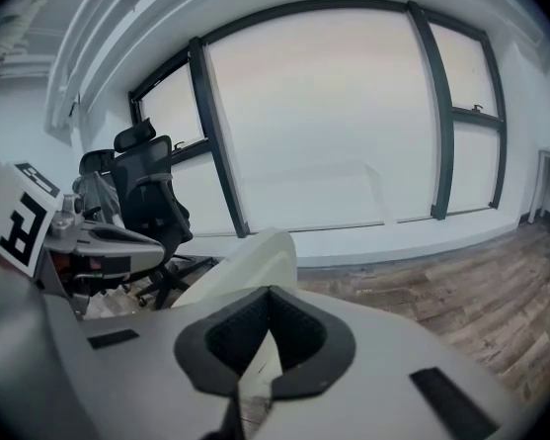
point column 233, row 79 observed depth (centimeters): 80.7
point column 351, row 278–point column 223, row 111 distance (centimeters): 142.3
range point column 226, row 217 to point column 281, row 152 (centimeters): 73.6
